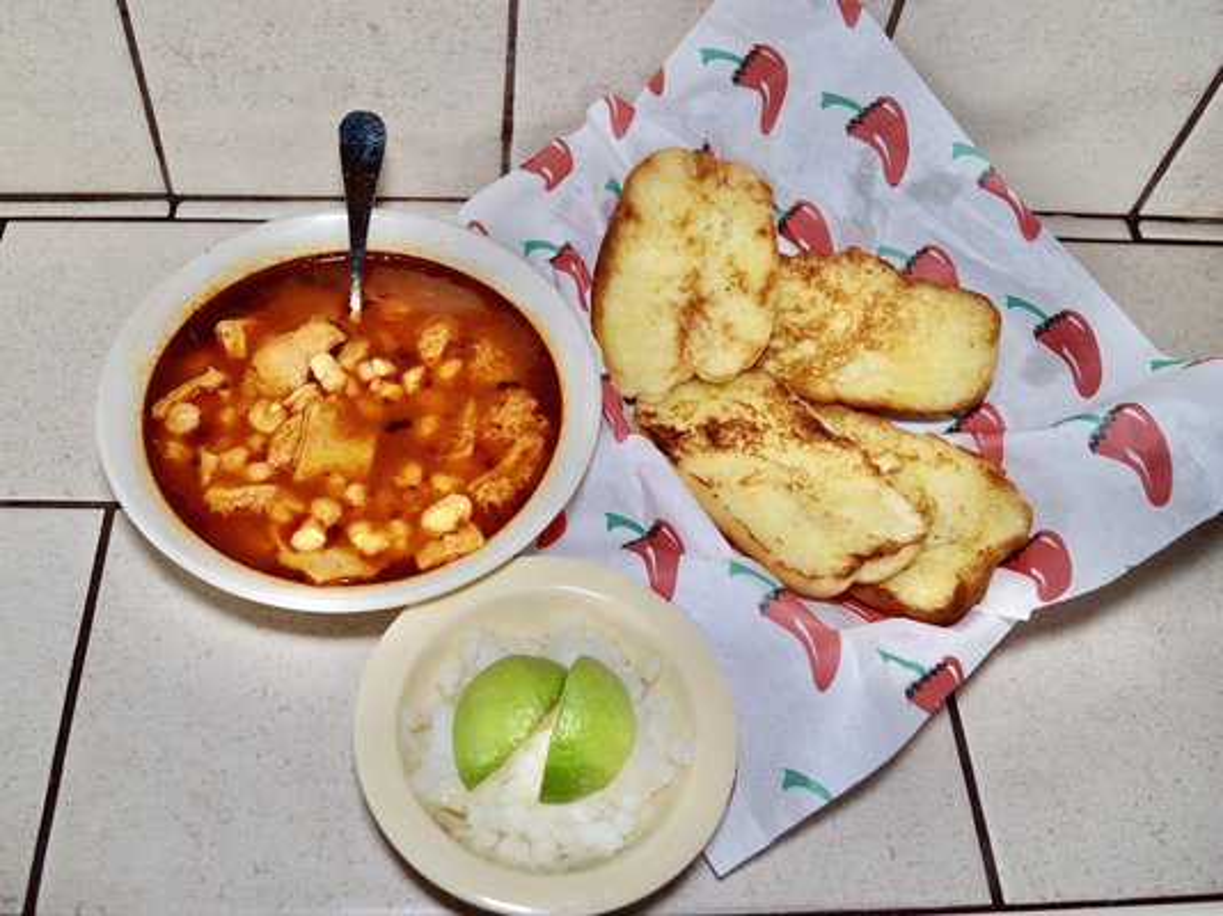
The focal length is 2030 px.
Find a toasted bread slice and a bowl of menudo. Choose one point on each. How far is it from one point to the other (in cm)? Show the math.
Toasted bread slice: at (784, 484), depth ≈ 82.7 cm
Bowl of menudo: at (346, 411), depth ≈ 80.3 cm
Difference in the image plane ≈ 17.8 cm
Depth difference = 82.7 − 80.3 = 2.4 cm
Distance = √(difference in the image plane² + depth difference²) = √(17.8² + 2.4²) = 18.0 cm
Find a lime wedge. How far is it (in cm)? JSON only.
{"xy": [587, 733], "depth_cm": 71.3}
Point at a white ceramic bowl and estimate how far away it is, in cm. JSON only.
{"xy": [289, 248], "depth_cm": 84.0}
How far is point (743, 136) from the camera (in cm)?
89.8
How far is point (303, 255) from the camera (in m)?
0.842
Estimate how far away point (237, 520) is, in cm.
76.8
